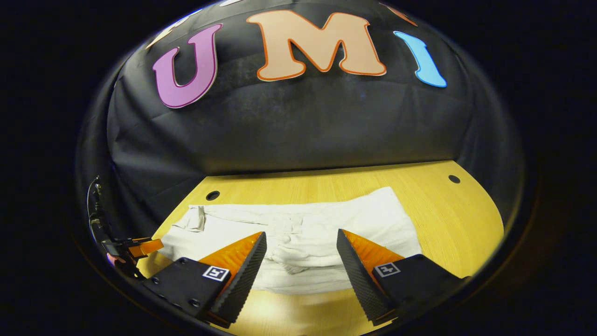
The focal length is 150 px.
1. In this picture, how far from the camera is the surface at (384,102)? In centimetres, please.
31.2 centimetres
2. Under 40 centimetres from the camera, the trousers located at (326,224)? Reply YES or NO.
YES
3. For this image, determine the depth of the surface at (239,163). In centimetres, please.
44.2 centimetres
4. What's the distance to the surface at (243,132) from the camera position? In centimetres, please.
36.9 centimetres
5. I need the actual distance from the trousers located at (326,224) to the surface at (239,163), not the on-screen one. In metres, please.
0.324 metres
